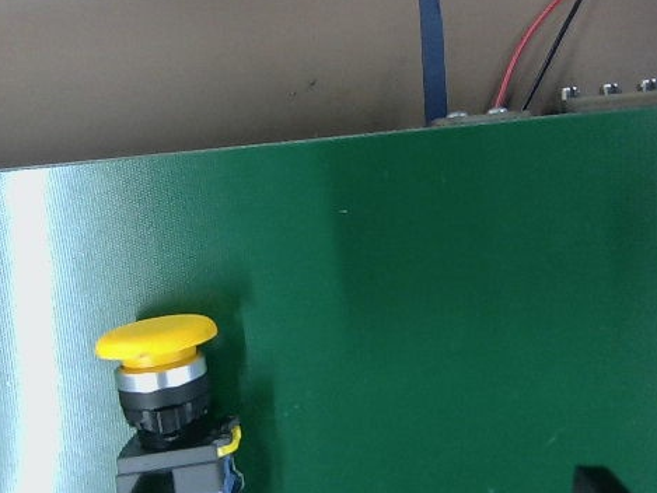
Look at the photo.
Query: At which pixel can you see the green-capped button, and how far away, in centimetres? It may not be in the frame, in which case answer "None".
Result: None
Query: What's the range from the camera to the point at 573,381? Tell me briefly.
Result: Looking through the camera, the point at 573,381 is about 23.5 cm away.
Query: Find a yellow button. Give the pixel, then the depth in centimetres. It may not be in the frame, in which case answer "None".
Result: 173,433, 21.5 cm
